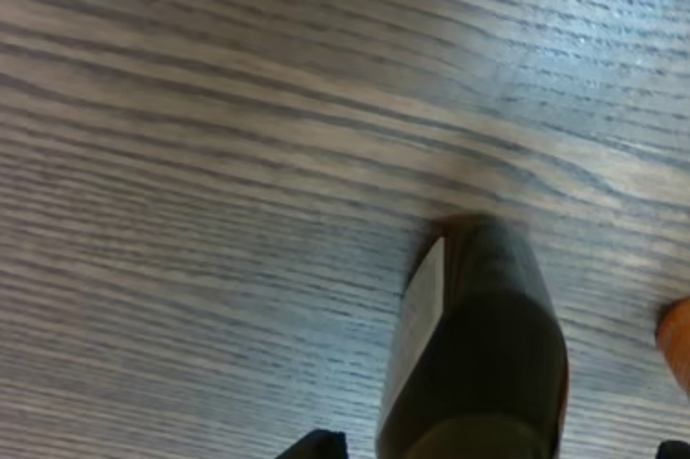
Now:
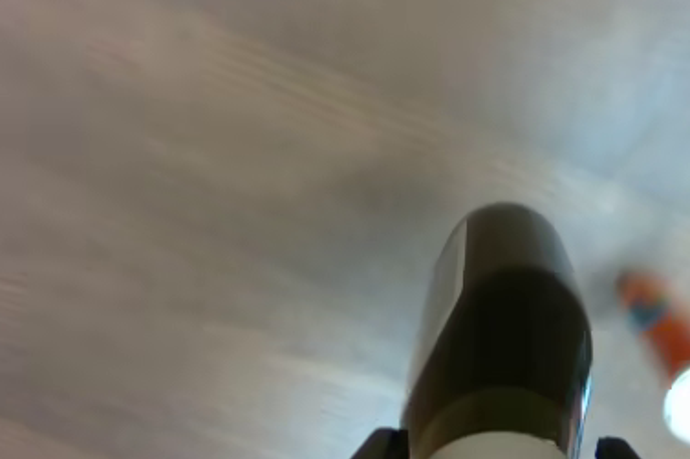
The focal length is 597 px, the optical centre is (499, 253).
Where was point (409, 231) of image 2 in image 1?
[244, 267]
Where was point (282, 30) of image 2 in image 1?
out of view
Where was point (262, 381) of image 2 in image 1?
out of view
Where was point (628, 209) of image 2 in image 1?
[684, 159]
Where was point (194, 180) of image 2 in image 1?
out of view
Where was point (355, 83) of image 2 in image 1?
out of view
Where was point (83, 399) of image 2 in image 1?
out of view
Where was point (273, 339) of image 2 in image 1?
out of view
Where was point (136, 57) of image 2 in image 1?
out of view
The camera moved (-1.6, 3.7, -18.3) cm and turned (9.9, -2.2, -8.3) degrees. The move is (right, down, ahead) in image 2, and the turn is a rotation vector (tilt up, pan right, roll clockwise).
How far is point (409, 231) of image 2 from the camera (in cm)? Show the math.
Match in image 1: (244, 267)
Lens distortion: small
With the camera's turn undone = (244, 267) rotated by (-9.9, 2.2, 8.3) degrees = (261, 335)
Disparity in x = 261 − 409 = -148 px
Pixels from centre = 261 − 499 = -238 px
Depth = (focal length × move right − pixels from centre × move ahead) / disparity = (597 × (-1.6) − (-238) × (-18.3)) / (-148) = (-955.2 − 4355.4) / (-148) = -5310.6 / (-148) = 35.9 cm
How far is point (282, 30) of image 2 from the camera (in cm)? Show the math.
Match in image 1: out of view, so can't triangulate
Estimated depth ≈ 33.4 cm
